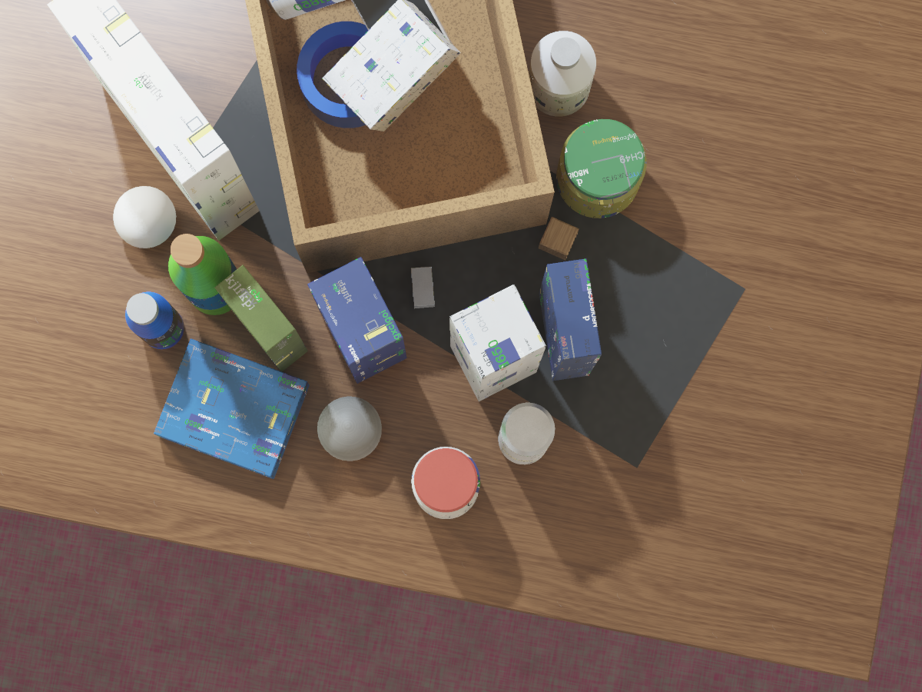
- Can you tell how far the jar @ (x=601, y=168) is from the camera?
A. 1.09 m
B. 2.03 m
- B
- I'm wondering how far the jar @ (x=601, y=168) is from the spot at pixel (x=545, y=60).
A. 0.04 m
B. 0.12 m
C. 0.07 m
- B
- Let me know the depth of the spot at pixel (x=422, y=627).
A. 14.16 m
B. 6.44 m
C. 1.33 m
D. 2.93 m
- D
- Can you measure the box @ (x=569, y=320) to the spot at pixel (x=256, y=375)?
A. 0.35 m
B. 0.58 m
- A
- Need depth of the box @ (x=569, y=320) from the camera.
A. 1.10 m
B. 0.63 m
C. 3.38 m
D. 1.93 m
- D
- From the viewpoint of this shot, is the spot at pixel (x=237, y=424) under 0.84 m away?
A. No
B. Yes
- A
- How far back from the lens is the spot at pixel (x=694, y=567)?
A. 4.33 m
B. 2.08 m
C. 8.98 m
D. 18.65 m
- B
